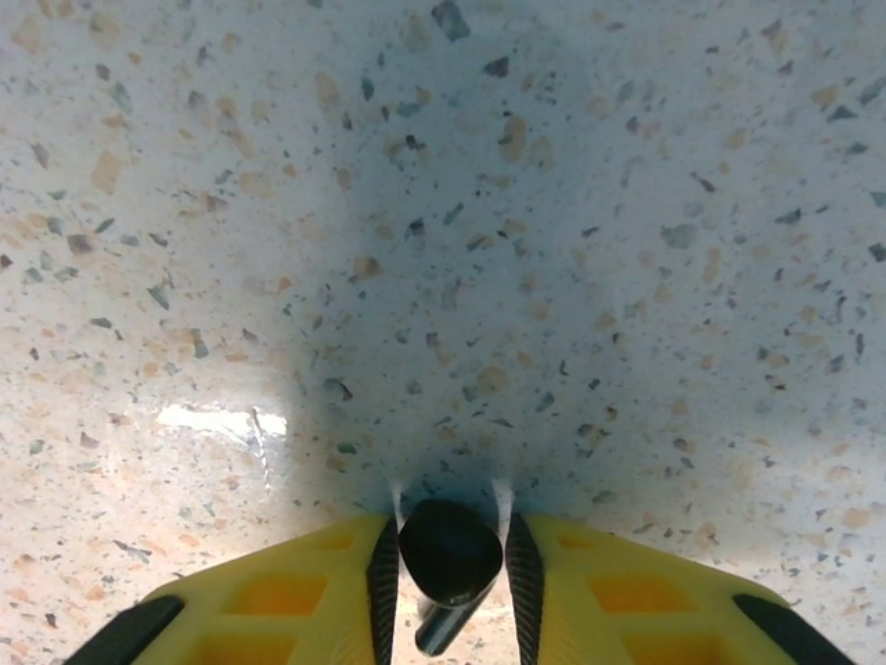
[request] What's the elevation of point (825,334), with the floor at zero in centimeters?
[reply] approx. 0cm
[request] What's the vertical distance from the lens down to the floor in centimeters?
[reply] approx. 7cm
